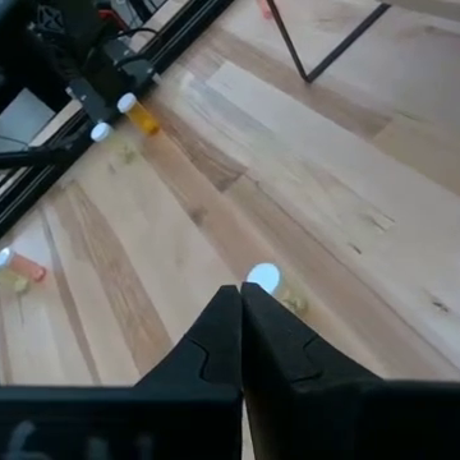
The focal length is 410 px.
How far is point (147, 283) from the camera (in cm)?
45.6
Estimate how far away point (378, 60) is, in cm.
42.2
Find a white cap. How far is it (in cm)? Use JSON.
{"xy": [265, 274], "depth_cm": 30.5}
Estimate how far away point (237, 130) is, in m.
0.490
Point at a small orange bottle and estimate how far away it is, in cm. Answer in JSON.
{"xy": [129, 106], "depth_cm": 54.4}
